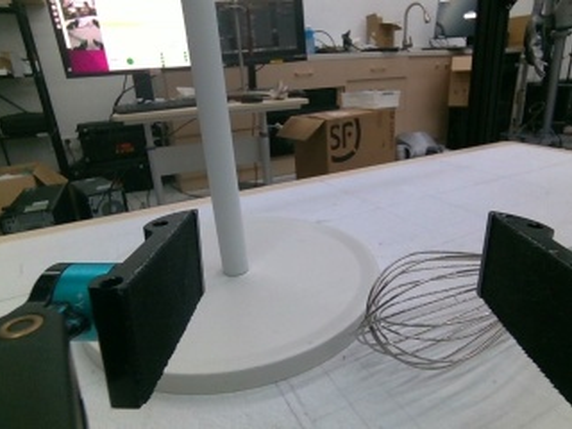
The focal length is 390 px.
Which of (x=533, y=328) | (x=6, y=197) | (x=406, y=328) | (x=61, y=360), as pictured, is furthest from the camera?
(x=6, y=197)

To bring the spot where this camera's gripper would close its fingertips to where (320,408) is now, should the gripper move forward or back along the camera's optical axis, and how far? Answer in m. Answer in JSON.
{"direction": "forward", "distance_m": 0.070}

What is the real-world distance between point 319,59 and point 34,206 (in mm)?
2041

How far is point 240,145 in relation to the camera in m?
2.115

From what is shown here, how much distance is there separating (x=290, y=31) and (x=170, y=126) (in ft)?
3.535

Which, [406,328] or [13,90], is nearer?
[406,328]

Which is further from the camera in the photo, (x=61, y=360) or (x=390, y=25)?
(x=390, y=25)

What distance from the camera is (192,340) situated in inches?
8.74

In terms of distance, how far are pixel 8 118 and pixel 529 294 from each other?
3192mm

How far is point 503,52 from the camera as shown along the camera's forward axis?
1315 millimetres

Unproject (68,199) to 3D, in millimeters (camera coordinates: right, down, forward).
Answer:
(-902, -63, 1652)

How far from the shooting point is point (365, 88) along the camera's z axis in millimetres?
2952

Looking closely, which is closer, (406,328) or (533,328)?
(533,328)

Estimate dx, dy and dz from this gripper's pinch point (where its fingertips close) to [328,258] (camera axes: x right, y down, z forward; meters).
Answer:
(0.018, 0.027, 0.187)

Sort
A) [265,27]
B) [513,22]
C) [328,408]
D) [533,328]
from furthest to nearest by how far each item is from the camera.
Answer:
[513,22] → [265,27] → [328,408] → [533,328]

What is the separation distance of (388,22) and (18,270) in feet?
11.760

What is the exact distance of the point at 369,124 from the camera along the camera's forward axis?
202.7 cm

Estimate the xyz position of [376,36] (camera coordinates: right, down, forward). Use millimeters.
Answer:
(776, -1523, 3280)

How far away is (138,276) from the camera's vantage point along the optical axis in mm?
72

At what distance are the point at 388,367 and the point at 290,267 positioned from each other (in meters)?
0.110

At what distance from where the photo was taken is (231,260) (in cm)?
28.1

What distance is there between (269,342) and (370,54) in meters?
3.044

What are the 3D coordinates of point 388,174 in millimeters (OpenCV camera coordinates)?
(145, -56, 539)

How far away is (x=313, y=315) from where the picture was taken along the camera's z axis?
0.234 m

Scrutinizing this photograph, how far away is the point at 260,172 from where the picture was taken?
8.841 feet

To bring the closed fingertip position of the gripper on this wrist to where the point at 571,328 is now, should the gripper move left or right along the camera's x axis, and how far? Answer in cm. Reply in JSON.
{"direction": "right", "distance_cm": 3.8}

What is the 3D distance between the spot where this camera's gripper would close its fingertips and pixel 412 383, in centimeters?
12.2
